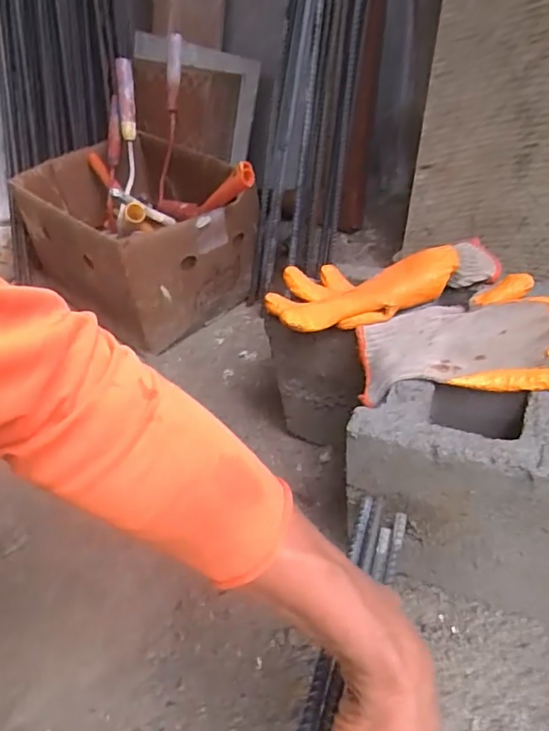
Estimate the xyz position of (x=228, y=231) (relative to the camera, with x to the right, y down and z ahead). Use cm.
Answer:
(-6.4, -18.5, 74.7)

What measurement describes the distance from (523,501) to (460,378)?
0.109 m

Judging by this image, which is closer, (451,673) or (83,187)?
(451,673)

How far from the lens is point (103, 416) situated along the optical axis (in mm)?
250

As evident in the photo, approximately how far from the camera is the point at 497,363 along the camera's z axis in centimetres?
46.2

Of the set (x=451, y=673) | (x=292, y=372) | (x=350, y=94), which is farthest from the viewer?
(x=350, y=94)

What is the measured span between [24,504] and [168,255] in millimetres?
352

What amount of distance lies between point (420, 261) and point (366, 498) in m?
0.230

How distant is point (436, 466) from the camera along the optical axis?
0.421 meters

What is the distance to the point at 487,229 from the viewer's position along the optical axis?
0.733 metres

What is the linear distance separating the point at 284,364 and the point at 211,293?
25.5cm

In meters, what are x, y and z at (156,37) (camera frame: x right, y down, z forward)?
(-0.218, -0.607, 1.001)

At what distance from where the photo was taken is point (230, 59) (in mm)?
900

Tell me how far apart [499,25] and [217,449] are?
2.116ft

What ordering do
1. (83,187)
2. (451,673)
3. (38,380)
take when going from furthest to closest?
(83,187)
(451,673)
(38,380)

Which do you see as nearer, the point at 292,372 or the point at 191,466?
the point at 191,466

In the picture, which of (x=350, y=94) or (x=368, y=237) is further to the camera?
(x=368, y=237)

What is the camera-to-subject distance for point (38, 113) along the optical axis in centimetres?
110.0

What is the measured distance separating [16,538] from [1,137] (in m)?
0.738

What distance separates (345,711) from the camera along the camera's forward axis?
0.296 metres

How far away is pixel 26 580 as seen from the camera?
1.838 feet

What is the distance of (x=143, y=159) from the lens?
97.6 centimetres

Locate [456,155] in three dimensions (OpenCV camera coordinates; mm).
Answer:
(246, -283, 731)
